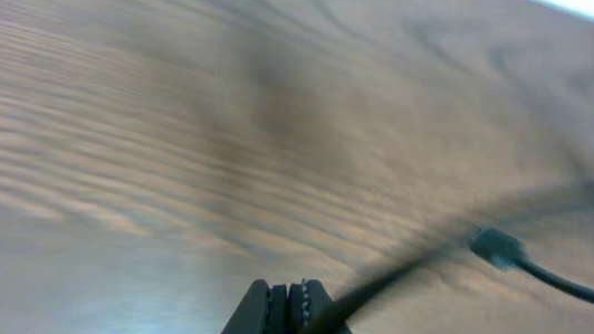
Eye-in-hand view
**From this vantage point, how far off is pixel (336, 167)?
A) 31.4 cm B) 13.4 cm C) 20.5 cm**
A)

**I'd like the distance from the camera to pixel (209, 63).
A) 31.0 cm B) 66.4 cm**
A)

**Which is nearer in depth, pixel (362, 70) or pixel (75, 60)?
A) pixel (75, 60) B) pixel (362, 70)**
A)

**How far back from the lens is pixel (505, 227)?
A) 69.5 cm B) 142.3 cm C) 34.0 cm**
C)

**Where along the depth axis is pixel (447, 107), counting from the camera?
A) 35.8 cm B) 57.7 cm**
A)

